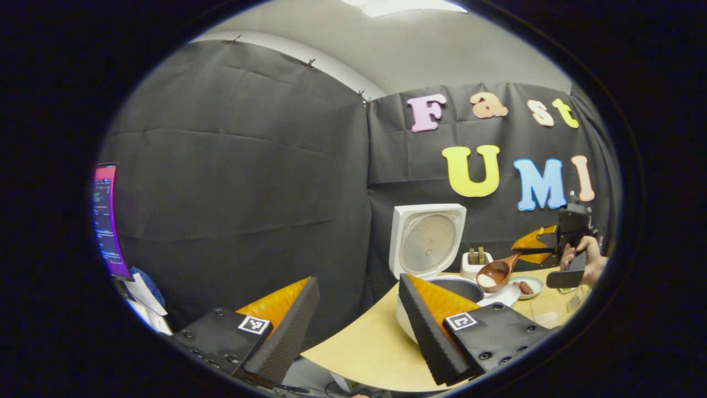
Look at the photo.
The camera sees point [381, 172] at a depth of 1.213 metres.
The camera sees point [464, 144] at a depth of 0.885 metres.
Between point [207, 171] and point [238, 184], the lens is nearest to point [207, 171].
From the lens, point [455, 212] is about 0.472 metres away.
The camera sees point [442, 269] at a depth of 0.513 metres.
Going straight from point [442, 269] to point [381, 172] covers 0.865 metres.
